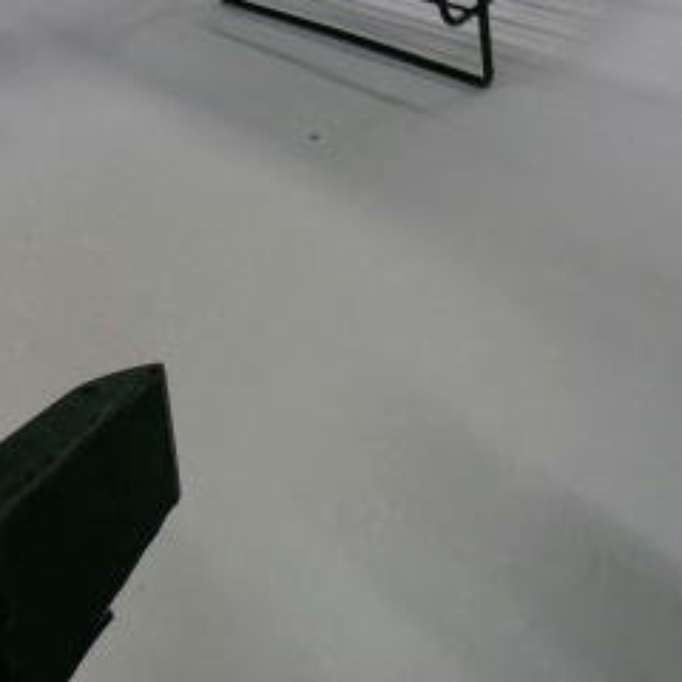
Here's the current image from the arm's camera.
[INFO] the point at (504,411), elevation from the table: 0.0 inches
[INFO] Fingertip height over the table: 1.9 inches
